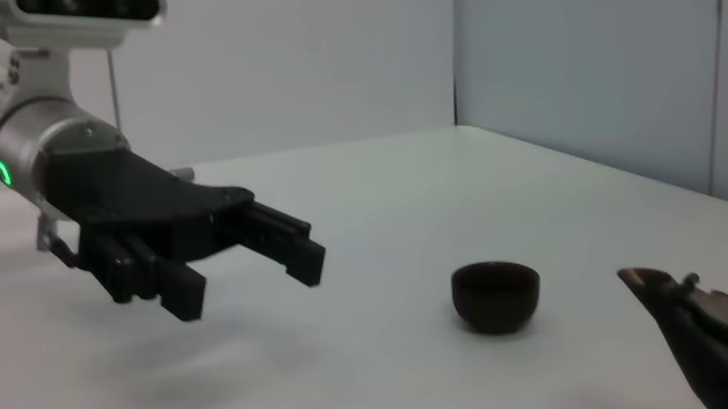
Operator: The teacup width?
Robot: 4.8 centimeters
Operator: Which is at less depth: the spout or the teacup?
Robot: the spout
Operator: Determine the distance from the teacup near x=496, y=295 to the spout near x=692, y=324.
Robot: 15.9 centimeters
